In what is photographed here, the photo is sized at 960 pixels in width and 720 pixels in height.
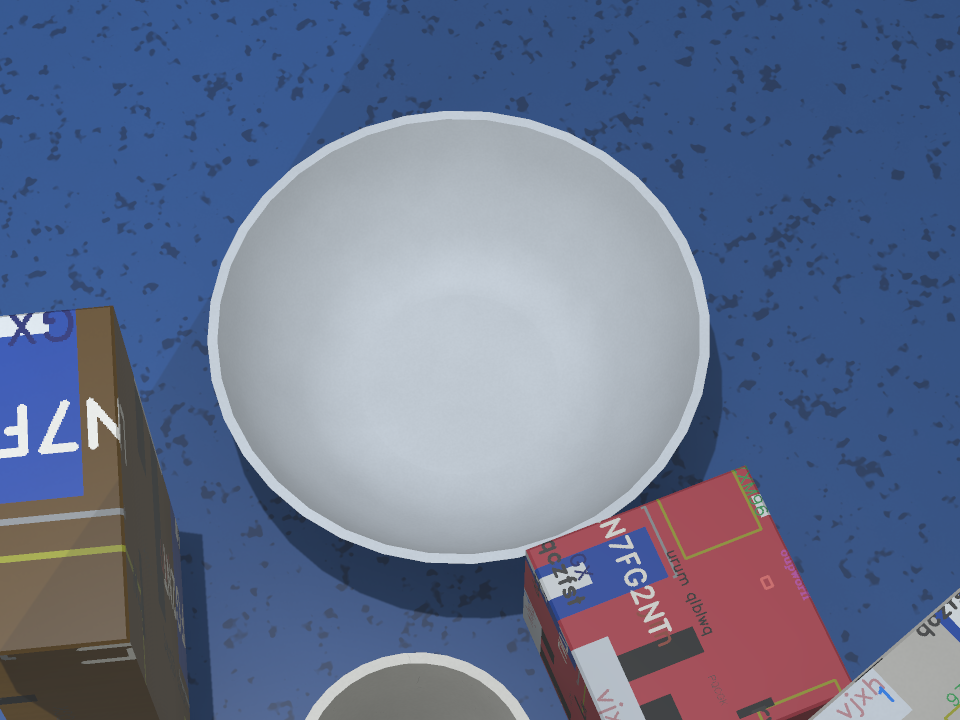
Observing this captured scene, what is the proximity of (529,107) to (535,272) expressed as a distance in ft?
0.216

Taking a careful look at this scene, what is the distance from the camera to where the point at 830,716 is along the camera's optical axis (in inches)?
22.51

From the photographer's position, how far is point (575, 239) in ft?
2.695

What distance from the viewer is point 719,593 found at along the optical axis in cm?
72.9

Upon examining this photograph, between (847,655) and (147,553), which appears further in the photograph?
(847,655)

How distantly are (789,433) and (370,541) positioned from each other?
146mm

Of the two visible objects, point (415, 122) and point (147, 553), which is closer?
point (147, 553)

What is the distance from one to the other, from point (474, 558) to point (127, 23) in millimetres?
244

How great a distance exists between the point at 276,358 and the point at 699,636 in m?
0.167

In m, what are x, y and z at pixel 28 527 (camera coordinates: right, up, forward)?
(-0.110, -0.041, 0.630)

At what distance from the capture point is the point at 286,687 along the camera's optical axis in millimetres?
778

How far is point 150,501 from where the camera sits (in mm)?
709

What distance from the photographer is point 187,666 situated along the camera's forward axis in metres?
0.781

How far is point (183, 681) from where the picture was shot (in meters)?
0.762

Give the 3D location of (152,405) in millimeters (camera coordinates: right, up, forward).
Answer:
(-103, -14, 817)

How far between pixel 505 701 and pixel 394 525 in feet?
0.366

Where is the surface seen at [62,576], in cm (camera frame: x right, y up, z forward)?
(-10.0, -5.2, 62.5)

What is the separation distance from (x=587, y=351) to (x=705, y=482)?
0.295ft

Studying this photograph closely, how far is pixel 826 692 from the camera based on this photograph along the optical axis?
716 millimetres

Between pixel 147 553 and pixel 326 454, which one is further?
pixel 326 454

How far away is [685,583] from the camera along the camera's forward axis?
73.0 cm
